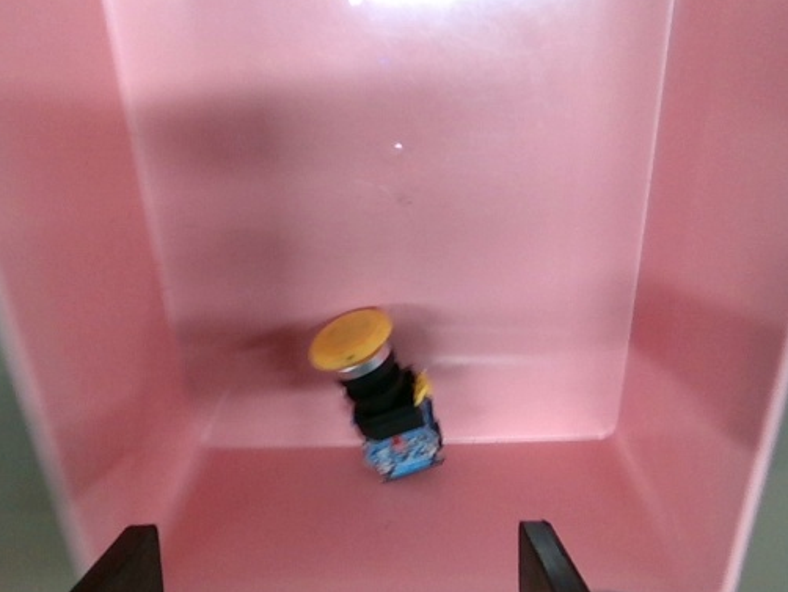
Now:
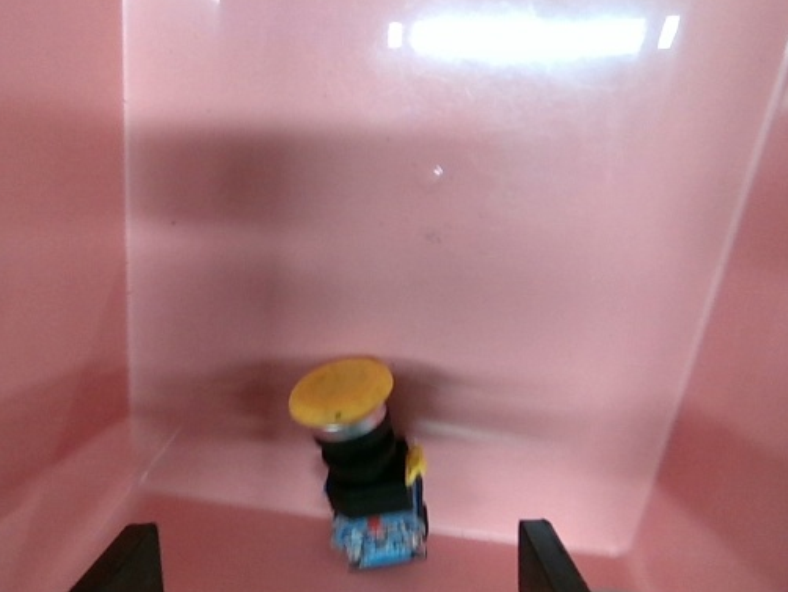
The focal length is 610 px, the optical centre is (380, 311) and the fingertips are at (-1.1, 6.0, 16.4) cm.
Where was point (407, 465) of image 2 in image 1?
[414, 389]
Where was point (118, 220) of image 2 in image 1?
[137, 198]
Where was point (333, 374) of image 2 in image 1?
[342, 326]
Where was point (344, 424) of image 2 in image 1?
[357, 364]
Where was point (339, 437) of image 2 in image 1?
[355, 375]
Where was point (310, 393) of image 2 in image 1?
[326, 344]
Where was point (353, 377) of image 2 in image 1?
[359, 326]
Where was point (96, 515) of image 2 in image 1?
[176, 469]
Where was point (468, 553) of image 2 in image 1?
[479, 454]
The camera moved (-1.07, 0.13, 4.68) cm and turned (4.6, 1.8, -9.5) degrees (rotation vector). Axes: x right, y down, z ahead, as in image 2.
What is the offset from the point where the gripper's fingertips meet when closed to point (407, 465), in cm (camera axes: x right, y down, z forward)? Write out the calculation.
Match in image 1: (414, 389)
Lens distortion: small
With the camera's turn undone = (414, 389) rotated by (-4.6, -1.8, 9.5) degrees = (378, 442)
Parallax in x = 378 - 407 = -29 px
Pixels from centre = 378 - 380 = -2 px
Depth = (focal length · move right - pixels from centre · move ahead) / parallax = (610 · (-1.07) - (-2) · 4.68) / (-29) = (-652.7 - (-9.36)) / (-29) = -643.34 / (-29) = 22.2 cm
Right of the camera = (x - centre x) · depth / focal length = (407 - 380) · 22.2 / 610 = 1.0 cm
Down from the camera = (y - centre y) · depth / focal length = (465 - 311) · 22.2 / 610 = 5.6 cm
Offset = (right, down, depth) - fingertips = (1.0, 5.6, 22.2) - (-1.1, 6.0, 16.4) = (2.1, -0.4, 5.8) cm
Would closing now pinch that exact spot? no
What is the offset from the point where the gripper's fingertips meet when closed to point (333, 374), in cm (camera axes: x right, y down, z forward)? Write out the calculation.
Match in image 1: (342, 326)
Lens distortion: small
With the camera's turn undone = (342, 326) rotated by (-4.6, -1.8, 9.5) degrees = (317, 367)
Parallax in x = 317 - 333 = -16 px
Pixels from centre = 317 - 380 = -63 px
Depth = (focal length · move right - pixels from centre · move ahead) / parallax = (610 · (-1.07) - (-63) · 4.68) / (-16) = (-652.7 - (-294.84)) / (-16) = -357.86 / (-16) = 22.4 cm
Right of the camera = (x - centre x) · depth / focal length = (333 - 380) · 22.4 / 610 = -1.7 cm
Down from the camera = (y - centre y) · depth / focal length = (374 - 311) · 22.4 / 610 = 2.3 cm
Offset = (right, down, depth) - fingertips = (-1.7, 2.3, 22.4) - (-1.1, 6.0, 16.4) = (-0.6, -3.7, 6.0) cm
Would closing now pinch that exact spot? no
